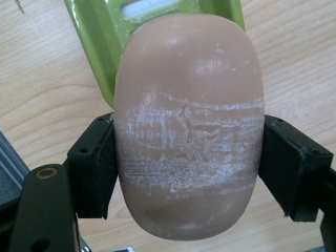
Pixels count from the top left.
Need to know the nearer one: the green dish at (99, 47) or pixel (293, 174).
pixel (293, 174)

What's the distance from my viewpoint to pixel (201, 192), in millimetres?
75

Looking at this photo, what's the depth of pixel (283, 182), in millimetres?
74

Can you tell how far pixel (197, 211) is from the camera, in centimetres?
7.7

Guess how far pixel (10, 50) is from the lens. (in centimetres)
16.3

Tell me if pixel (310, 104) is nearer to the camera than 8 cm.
No

